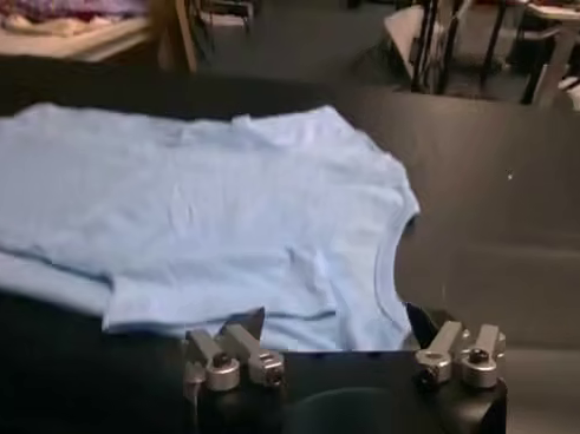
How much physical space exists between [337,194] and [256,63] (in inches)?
130.94

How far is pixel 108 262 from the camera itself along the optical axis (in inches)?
13.83

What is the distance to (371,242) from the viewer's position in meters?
0.367

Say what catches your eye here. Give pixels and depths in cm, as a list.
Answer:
- shirt (175, 201): 42.2 cm

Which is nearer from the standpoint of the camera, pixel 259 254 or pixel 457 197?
pixel 259 254

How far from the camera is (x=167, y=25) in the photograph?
129.2 cm

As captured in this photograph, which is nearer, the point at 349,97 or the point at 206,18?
the point at 349,97

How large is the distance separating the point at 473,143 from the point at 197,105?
42.3 cm

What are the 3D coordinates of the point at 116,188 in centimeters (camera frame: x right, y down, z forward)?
(-18.8, -3.1, 43.8)

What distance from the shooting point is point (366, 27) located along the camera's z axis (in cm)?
441.5

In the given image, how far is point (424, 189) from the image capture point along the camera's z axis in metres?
0.441

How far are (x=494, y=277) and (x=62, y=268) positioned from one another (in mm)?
382

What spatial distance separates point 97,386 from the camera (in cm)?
27.2

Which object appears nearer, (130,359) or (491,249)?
(130,359)

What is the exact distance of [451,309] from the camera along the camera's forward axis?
30.8 centimetres

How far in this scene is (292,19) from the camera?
185.99 inches

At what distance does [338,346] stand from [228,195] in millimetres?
213

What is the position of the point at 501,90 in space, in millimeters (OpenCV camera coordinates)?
(1636, -982, 2890)
